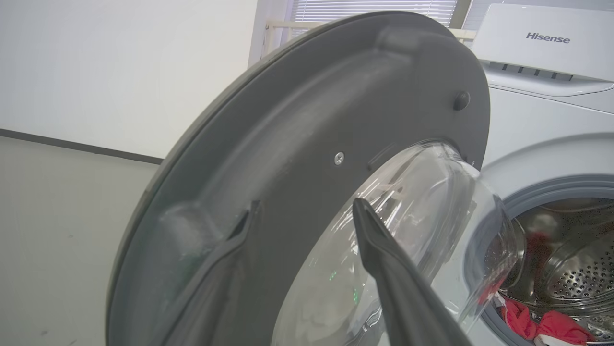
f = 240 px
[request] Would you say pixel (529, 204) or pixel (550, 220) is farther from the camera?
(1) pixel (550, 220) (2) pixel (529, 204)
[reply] 1
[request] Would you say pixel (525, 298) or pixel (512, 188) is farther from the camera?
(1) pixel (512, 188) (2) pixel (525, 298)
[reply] 2
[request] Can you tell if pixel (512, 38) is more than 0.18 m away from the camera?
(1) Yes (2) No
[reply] 1
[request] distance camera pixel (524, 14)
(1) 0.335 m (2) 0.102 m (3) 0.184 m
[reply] 1
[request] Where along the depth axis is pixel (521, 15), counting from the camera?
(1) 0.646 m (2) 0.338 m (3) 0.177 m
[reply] 2
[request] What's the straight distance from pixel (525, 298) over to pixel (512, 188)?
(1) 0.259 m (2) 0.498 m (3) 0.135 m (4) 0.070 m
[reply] 2
